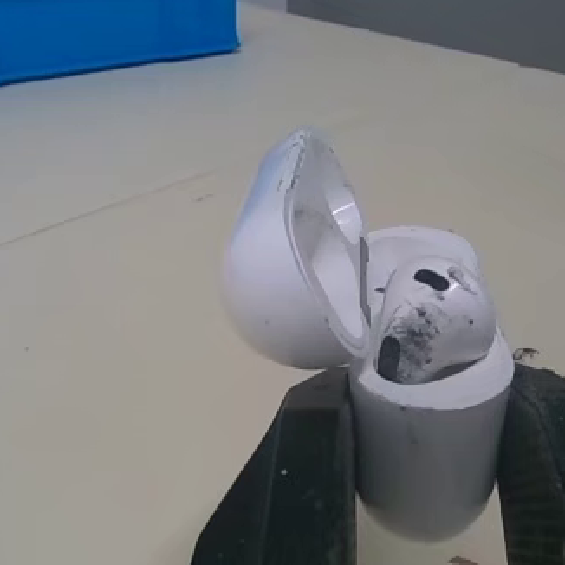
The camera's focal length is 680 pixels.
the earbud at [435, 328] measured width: 1.3 cm
